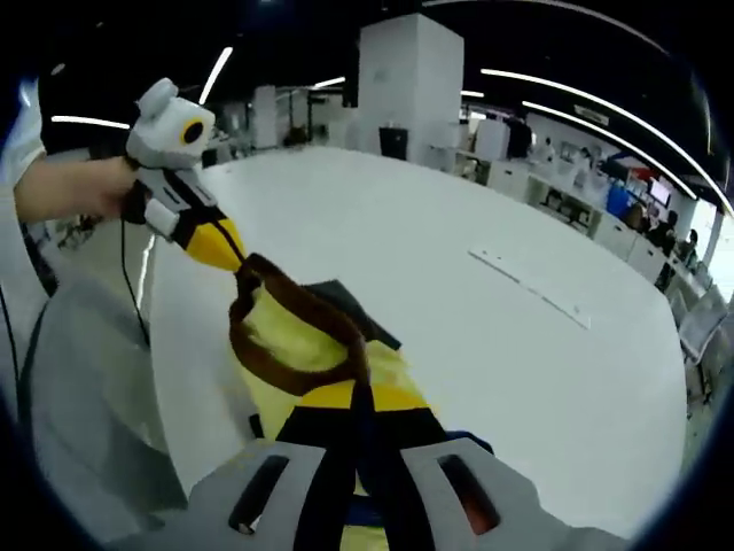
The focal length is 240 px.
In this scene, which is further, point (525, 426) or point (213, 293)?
point (213, 293)

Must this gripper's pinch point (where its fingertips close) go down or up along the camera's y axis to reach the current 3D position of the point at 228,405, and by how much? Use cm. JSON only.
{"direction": "down", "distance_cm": 8.0}

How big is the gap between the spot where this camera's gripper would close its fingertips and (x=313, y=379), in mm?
40

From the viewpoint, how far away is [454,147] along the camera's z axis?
2.220 m

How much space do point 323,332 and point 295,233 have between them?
0.397 m

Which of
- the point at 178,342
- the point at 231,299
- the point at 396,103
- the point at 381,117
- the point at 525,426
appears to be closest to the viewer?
the point at 525,426

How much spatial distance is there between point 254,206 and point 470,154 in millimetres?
2282

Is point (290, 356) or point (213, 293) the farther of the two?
point (213, 293)

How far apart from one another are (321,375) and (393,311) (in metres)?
0.207

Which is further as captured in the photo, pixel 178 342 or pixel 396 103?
pixel 396 103

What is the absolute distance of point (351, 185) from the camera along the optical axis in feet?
2.643

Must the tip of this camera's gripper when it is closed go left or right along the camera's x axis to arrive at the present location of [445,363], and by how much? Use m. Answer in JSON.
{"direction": "right", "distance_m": 0.085}

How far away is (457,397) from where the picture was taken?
223 mm

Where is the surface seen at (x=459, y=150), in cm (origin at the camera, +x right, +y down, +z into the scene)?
(101.4, -132.1, 217.9)

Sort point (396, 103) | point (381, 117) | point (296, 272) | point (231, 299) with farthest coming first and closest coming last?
point (381, 117) → point (396, 103) → point (296, 272) → point (231, 299)

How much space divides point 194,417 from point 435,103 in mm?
3362

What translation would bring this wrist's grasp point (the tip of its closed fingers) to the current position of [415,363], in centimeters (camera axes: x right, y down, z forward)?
(4.9, 4.3, 13.3)

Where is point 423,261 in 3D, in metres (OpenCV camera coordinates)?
(0.110, -0.028, 0.431)

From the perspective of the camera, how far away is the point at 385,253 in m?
0.447

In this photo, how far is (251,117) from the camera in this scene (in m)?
5.379

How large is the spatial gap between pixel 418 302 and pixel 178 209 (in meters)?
0.312

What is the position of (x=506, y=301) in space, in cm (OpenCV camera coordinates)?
(23.3, 4.0, 34.6)

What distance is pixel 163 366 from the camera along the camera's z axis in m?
0.220

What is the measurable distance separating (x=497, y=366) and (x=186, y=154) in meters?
0.409

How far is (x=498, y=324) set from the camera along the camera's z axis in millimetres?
307

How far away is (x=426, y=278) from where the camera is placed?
1.279 ft

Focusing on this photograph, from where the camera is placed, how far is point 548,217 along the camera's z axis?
722mm
